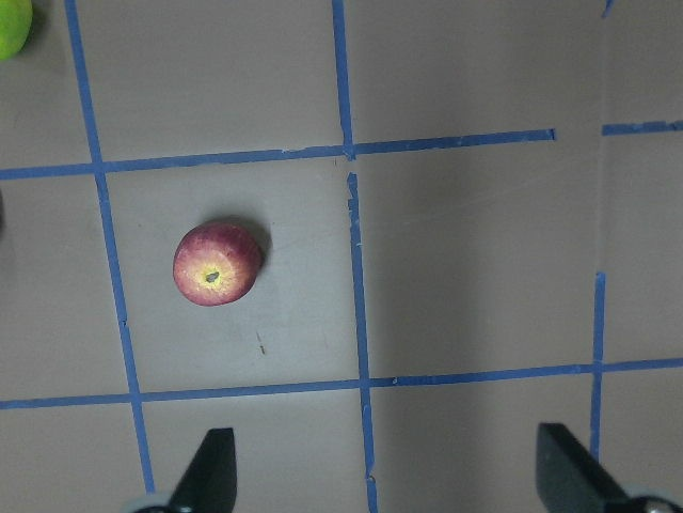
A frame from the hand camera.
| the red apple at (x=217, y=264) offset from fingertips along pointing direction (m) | 0.265 |
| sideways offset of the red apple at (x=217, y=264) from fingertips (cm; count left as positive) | 12.3 |
